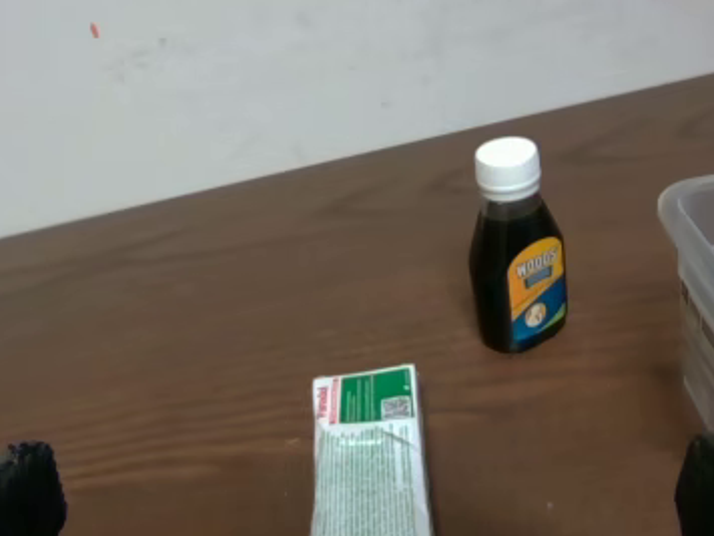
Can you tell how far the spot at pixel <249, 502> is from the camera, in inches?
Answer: 12.2 inches
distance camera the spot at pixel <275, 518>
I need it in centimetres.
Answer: 30.0 centimetres
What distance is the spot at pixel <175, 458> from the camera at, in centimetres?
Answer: 34.5 centimetres
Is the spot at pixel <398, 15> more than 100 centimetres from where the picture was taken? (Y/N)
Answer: N
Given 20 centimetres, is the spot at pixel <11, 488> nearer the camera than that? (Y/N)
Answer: Y
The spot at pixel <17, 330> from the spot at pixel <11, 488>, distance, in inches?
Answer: 18.1 inches
